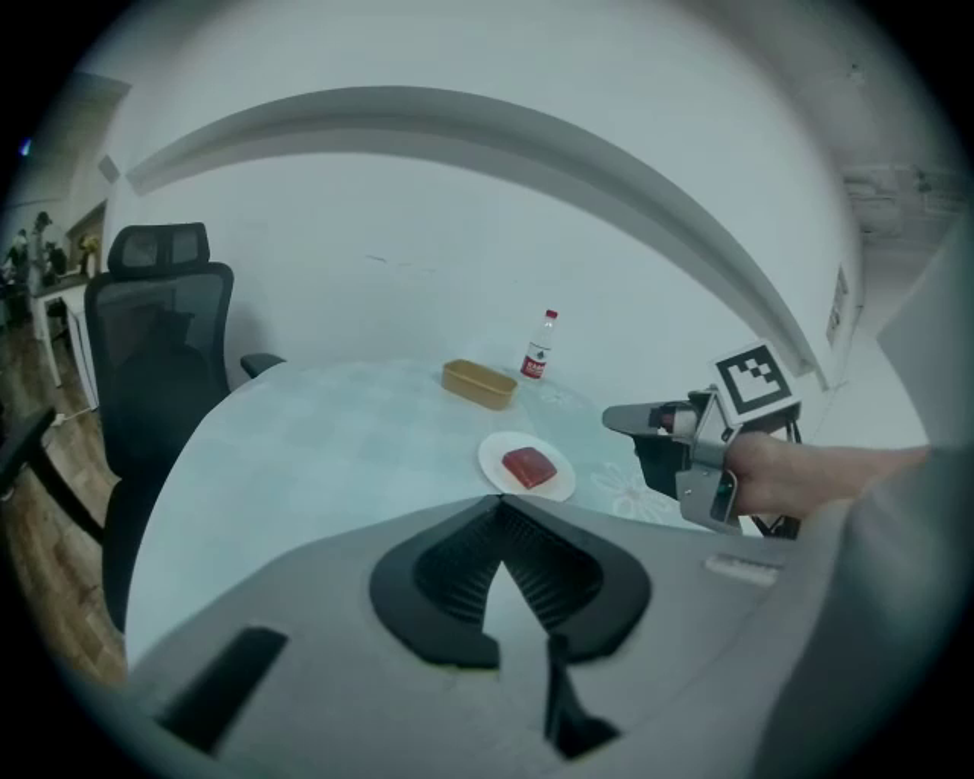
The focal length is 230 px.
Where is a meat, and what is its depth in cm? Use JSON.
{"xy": [528, 467], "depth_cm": 30.9}
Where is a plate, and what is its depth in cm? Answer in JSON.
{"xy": [495, 455], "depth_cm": 33.9}
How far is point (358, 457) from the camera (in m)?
0.26
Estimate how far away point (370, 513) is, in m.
0.20
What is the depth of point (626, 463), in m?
0.43
